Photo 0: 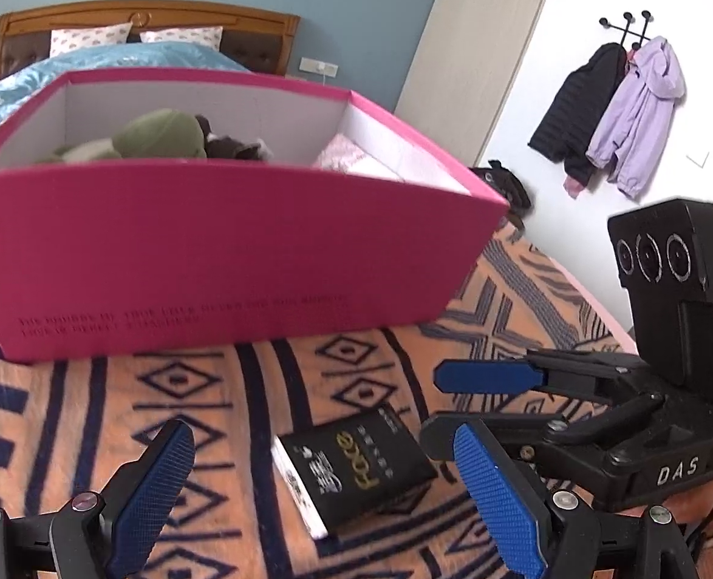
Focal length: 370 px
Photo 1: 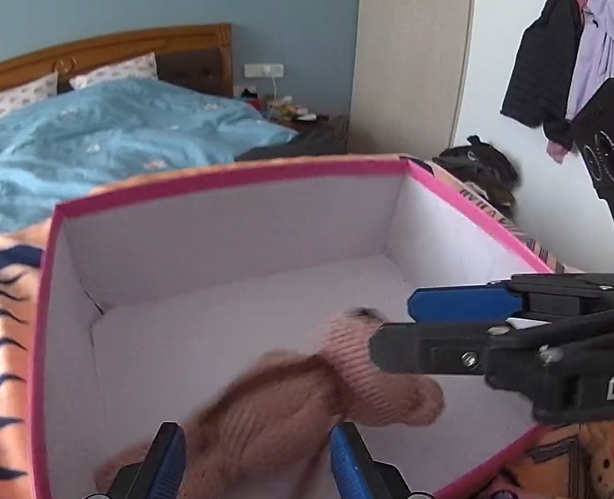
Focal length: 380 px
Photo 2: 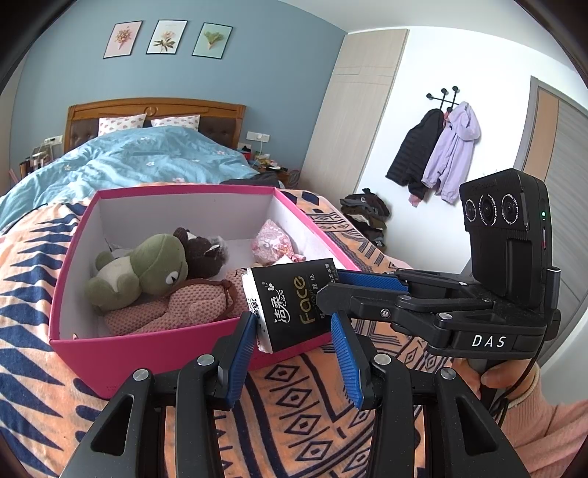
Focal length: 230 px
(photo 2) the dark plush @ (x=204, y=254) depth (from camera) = 0.264 m.
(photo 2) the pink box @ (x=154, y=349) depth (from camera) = 0.121 m.
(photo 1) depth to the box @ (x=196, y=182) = 0.249 m.
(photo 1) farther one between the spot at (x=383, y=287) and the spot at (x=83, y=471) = The spot at (x=383, y=287).
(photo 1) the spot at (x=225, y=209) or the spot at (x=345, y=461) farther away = The spot at (x=225, y=209).
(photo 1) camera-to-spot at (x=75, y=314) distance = 0.206 m.
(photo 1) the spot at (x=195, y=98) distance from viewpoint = 1.567 m.
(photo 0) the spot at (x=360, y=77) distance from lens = 2.181 m.
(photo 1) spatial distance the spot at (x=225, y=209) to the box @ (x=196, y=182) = 0.031 m.
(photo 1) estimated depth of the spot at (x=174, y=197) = 0.244 m.
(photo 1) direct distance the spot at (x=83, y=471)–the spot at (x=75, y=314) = 0.111 m.
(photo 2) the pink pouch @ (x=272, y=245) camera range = 0.328 m.
